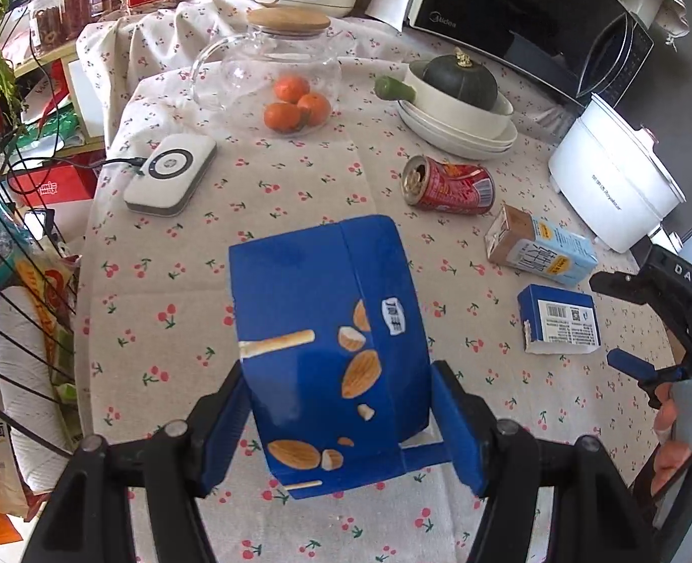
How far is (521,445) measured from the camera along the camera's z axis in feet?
0.211

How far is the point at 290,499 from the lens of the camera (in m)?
0.145

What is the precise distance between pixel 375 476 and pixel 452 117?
354 mm

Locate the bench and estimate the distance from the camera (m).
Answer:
(303, 542), 0.132 m

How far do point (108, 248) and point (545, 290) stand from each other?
0.374 meters

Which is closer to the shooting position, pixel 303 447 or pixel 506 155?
pixel 303 447

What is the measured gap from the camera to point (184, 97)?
0.304 m

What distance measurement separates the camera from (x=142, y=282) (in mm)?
187

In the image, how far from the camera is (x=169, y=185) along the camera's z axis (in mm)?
216

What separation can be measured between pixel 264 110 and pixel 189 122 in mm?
85

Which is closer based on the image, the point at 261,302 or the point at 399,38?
the point at 261,302

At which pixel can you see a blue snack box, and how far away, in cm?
[329,345], 10.3 cm

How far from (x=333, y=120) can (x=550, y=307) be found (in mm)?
305

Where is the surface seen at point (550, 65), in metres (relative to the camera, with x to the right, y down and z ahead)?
(0.336, -0.356, 0.332)

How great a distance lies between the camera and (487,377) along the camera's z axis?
214 mm

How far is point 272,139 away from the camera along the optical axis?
29.2 cm

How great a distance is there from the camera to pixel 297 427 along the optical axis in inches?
3.91

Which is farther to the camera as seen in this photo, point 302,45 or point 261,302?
point 302,45

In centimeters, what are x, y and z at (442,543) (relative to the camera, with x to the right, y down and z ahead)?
(6.6, 17.3, 14.4)
